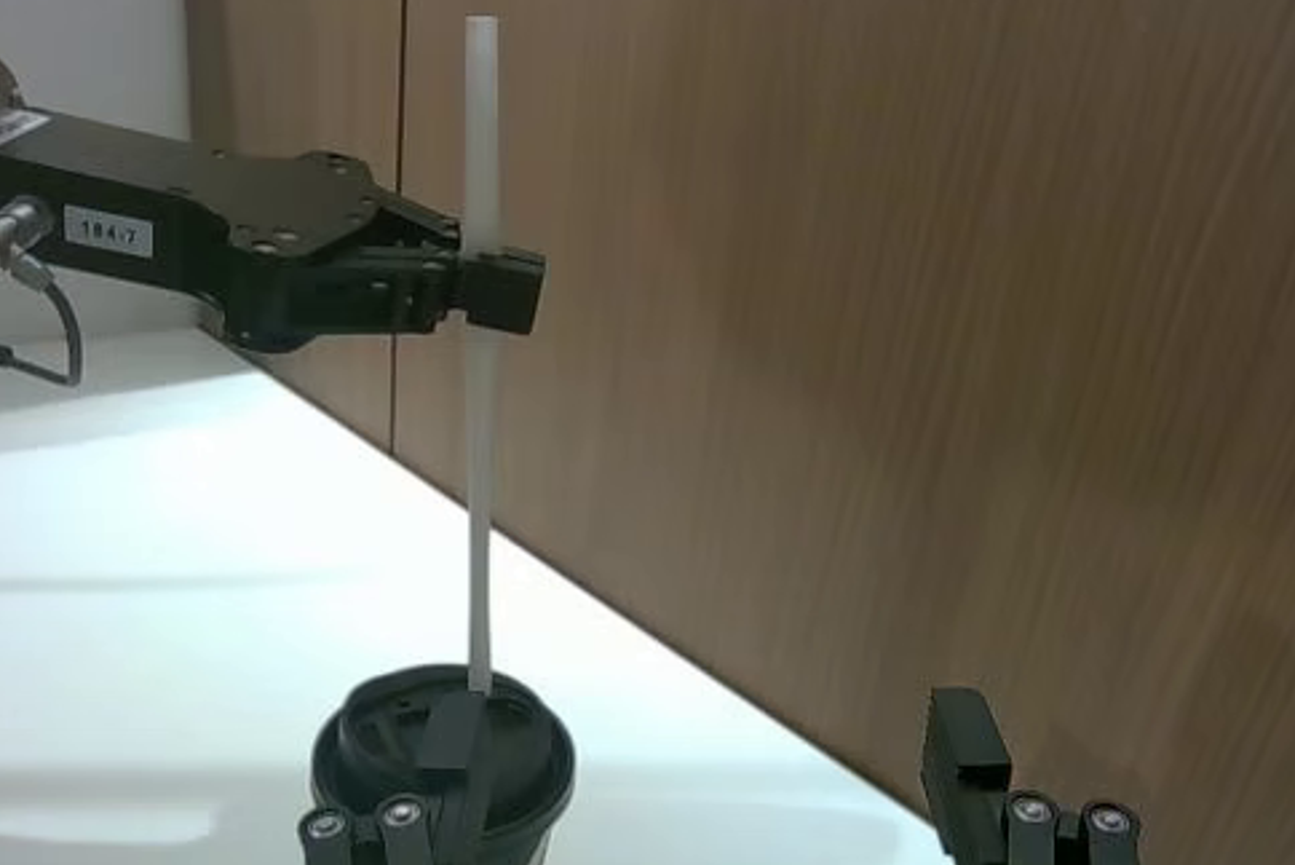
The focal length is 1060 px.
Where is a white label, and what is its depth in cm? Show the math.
Position in the image: (92, 228)
Edge pixels: (65, 222), (151, 240)
Apparent size = √((151 - 65)² + (240 - 222)²) = 88 px
Actual size ≈ 2.2 cm
Depth = focal length · actual size / apparent size = 1060 · 2.2 / 88 = 26.5 cm
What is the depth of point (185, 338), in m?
0.964
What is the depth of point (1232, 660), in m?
0.388
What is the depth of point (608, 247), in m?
0.584
